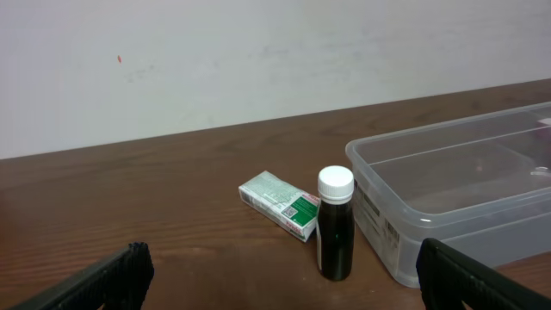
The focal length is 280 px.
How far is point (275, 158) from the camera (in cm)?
48.2
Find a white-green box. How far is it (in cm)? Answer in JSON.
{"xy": [280, 204], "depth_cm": 33.3}
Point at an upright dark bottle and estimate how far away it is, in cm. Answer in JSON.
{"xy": [335, 225], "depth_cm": 23.9}
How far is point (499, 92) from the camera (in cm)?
63.4
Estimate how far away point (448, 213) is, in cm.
21.0
